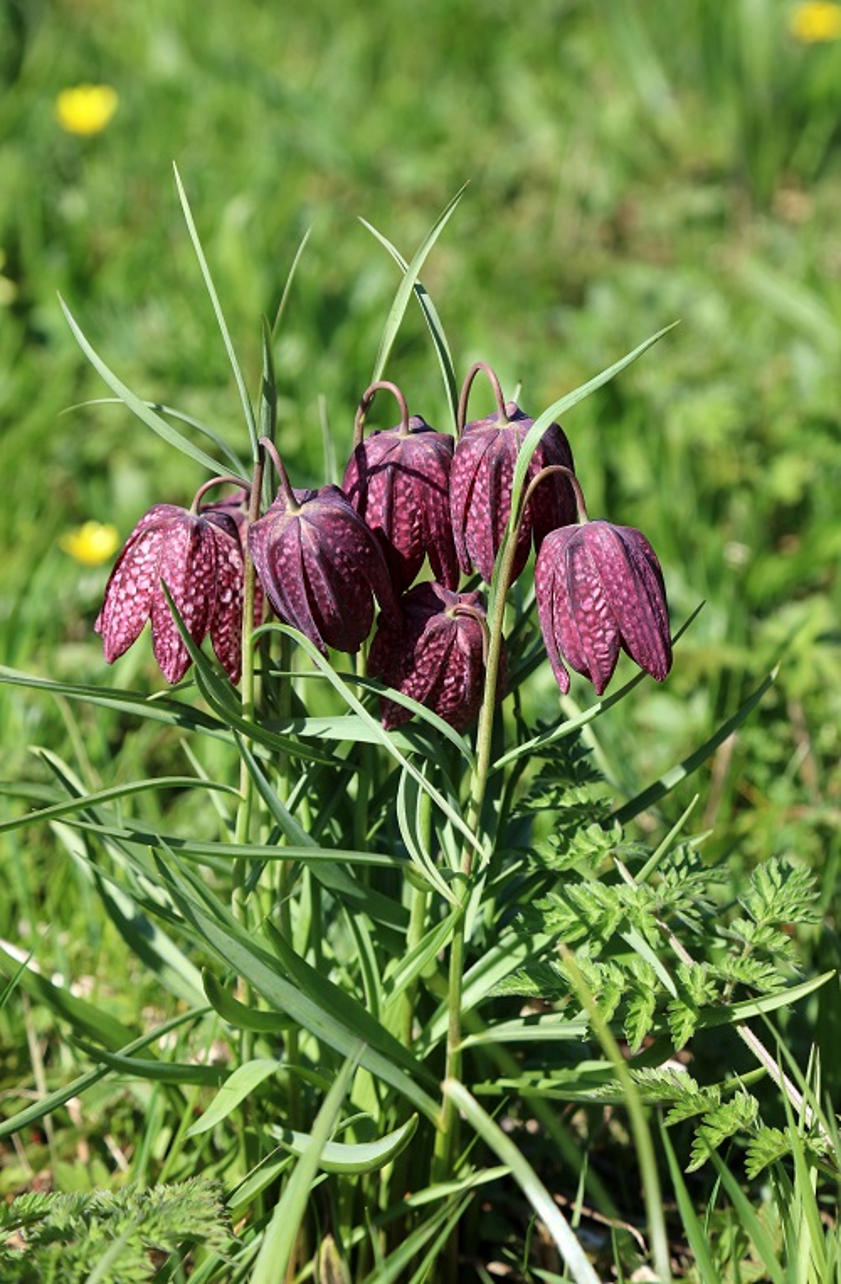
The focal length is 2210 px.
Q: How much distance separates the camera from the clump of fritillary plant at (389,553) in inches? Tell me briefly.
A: Roughly 21.0 inches.
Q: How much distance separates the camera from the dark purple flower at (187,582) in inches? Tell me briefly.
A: Roughly 20.5 inches.
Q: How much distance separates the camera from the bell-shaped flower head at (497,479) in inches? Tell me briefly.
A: Roughly 20.3 inches.
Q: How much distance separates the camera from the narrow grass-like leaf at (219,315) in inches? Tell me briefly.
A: Roughly 20.6 inches.
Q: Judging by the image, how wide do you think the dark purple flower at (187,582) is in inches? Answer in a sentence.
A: I'd say 1.3 inches.
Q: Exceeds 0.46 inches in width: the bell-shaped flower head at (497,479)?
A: Yep
